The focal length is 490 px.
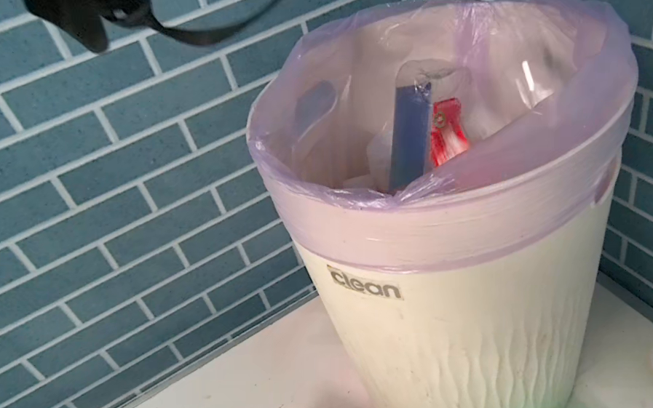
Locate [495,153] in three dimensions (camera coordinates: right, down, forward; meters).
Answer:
(0.087, -0.023, 0.243)

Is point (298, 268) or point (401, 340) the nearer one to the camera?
point (401, 340)

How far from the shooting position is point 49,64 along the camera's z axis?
460 millimetres

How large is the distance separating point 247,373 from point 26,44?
37.5cm

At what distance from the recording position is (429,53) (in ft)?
1.513

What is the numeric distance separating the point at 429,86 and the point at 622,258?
0.291 m

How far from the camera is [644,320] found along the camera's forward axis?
1.580 feet

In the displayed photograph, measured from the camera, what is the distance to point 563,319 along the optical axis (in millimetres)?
335

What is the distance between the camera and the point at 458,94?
470mm

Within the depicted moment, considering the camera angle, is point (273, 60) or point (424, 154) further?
point (273, 60)

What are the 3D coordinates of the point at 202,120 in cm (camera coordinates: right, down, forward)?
(-12.8, -8.2, 54.0)

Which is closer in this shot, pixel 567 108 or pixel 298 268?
pixel 567 108

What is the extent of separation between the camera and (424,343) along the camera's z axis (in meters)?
0.327

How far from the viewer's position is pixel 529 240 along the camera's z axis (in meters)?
0.267

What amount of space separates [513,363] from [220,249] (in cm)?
38.5

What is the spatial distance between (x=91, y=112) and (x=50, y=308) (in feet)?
0.694

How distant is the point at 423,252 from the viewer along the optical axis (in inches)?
10.64
